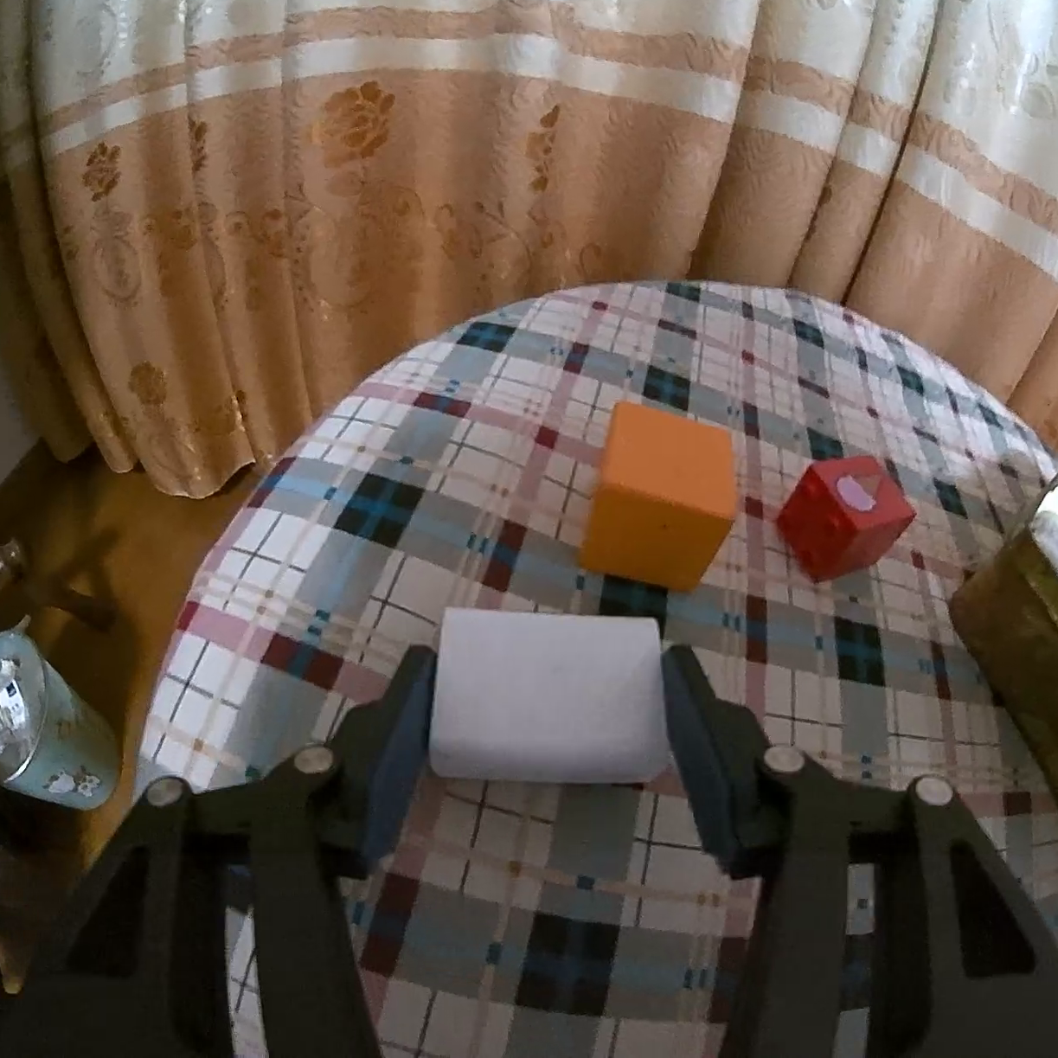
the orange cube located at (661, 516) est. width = 0.04 m
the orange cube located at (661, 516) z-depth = 0.14 m
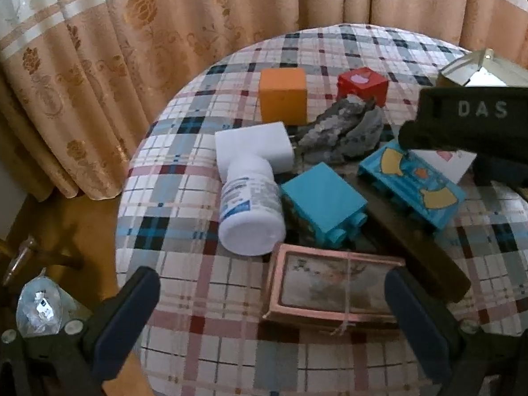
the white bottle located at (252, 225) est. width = 0.03 m
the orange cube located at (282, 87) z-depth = 0.20 m
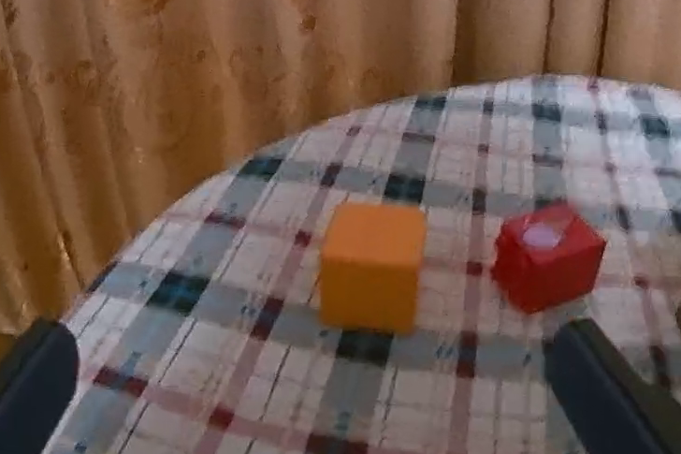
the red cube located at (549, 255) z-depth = 0.22 m
